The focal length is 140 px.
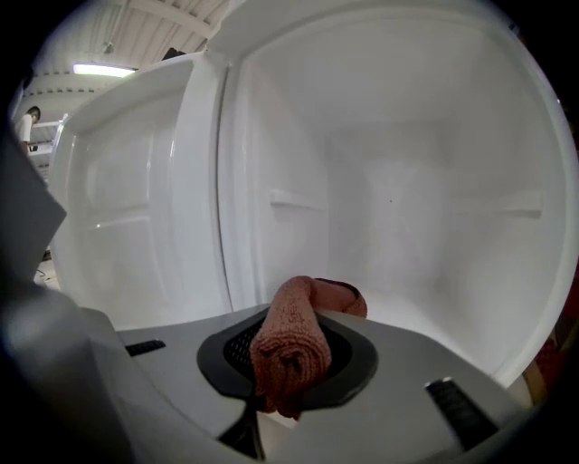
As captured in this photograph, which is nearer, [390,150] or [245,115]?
[245,115]

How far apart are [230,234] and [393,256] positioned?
0.717 ft

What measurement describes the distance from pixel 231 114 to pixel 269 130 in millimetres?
35

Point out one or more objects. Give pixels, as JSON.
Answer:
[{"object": "cabinet", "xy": [434, 182]}, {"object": "red cloth", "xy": [291, 349]}]

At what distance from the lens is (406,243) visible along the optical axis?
165 millimetres

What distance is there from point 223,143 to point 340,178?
0.550 feet

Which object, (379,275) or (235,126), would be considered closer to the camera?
(235,126)

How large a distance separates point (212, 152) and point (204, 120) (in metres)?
0.028

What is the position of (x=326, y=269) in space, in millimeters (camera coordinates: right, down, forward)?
(61, 63, 220)

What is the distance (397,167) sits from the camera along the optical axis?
15.6cm

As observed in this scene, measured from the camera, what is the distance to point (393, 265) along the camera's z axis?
17.6cm

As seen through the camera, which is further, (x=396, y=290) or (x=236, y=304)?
(x=396, y=290)

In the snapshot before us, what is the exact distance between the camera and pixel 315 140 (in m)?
0.172

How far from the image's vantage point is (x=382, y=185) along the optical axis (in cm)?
17.1

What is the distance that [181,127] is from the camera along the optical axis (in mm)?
76

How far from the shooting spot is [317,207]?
18.1cm

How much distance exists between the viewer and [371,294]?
19.2 centimetres

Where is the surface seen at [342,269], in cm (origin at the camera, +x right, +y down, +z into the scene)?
(8.7, 6.3, 21.4)
